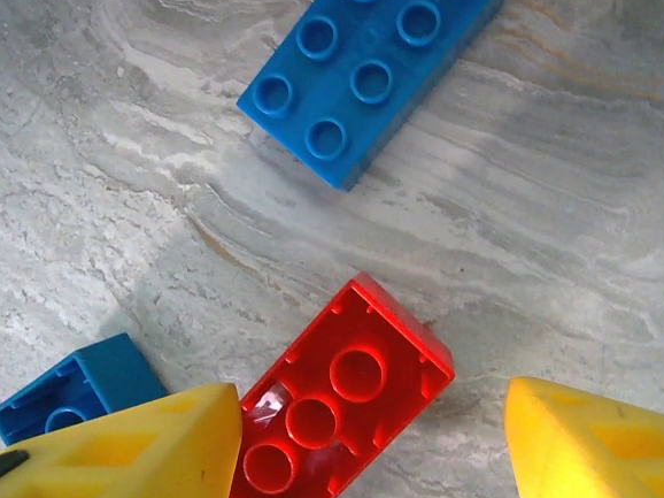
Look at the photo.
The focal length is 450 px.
What distance is the blue lego located at (x=393, y=20) from the camera at, in metres? Reply in plain English.
0.099 m or so.

vertical distance from gripper axis to the blue lego located at (x=393, y=20) (end-effector frame), in metres? Reply in plain English.
Roughly 0.072 m up.

How far to the side of the end effector does the blue lego located at (x=393, y=20) lie, in metres? Reply in plain English.
It comes to 0.005 m to the right.

